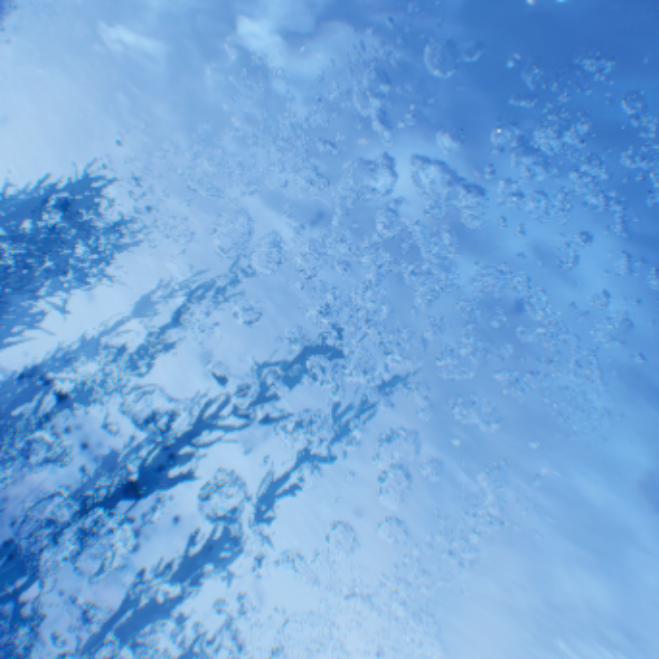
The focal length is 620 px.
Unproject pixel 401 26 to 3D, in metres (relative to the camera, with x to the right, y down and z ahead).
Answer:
(1.41, -5.98, 11.46)

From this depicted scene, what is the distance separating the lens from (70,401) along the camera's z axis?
34.8 feet

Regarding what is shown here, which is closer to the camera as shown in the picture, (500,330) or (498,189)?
(498,189)

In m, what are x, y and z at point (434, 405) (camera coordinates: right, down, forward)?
(3.27, 2.25, 19.73)

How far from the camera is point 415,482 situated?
24.5m

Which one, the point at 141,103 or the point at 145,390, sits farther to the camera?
the point at 145,390

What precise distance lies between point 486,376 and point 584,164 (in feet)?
24.2

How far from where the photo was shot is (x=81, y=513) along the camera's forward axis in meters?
8.17

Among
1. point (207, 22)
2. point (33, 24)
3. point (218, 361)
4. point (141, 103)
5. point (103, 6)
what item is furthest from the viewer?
point (218, 361)

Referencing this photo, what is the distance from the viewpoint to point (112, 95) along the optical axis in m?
23.9

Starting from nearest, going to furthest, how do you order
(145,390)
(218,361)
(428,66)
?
(428,66)
(218,361)
(145,390)

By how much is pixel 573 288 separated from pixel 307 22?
8.23 meters

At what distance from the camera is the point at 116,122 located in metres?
25.3

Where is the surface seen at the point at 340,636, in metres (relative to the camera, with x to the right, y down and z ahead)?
(0.88, 26.04, 56.85)

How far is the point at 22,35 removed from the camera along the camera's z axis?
2757cm

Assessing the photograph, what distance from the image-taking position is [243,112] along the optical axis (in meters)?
17.5

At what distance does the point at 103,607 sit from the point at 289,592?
40.1 m

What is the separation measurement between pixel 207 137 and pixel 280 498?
28975 millimetres

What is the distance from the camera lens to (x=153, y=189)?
2676cm

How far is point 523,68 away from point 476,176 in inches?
105

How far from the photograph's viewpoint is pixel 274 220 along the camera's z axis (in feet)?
66.1

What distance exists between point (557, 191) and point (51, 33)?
2331 centimetres
